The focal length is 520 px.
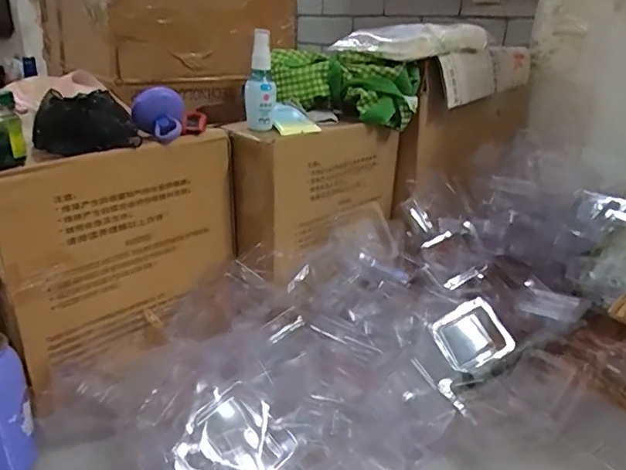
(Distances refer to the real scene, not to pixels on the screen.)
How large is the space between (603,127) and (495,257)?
312 mm

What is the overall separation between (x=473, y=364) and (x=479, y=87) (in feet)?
1.459

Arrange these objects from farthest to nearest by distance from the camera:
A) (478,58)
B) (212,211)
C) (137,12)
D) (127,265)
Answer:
(478,58), (137,12), (212,211), (127,265)

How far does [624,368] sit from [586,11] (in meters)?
0.631

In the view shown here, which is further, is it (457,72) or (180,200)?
(457,72)

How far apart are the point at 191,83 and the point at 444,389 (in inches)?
23.73

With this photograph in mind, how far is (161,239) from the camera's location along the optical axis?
2.028 ft

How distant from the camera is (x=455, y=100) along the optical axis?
79.2cm

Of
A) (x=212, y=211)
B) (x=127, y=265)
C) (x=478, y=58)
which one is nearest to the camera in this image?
(x=127, y=265)

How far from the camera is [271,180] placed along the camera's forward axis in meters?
0.644

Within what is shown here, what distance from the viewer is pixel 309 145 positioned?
2.211 feet

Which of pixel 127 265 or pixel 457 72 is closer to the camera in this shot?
pixel 127 265

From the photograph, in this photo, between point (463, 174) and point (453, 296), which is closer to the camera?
point (453, 296)

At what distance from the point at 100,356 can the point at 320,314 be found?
26.1 cm

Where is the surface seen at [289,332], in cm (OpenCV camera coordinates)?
(-2.8, 11.6, 62.3)

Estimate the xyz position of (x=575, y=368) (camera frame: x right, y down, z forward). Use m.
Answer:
(0.322, 0.164, 0.638)

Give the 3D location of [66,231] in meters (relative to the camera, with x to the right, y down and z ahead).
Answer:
(-0.249, -0.004, 0.526)

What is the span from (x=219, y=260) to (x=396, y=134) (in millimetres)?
341

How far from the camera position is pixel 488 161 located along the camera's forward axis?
0.883 meters

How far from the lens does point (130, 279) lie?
1.978 ft

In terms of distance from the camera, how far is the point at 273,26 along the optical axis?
0.887 metres

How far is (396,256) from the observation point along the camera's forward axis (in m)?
0.743

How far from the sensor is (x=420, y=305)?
68.6 cm
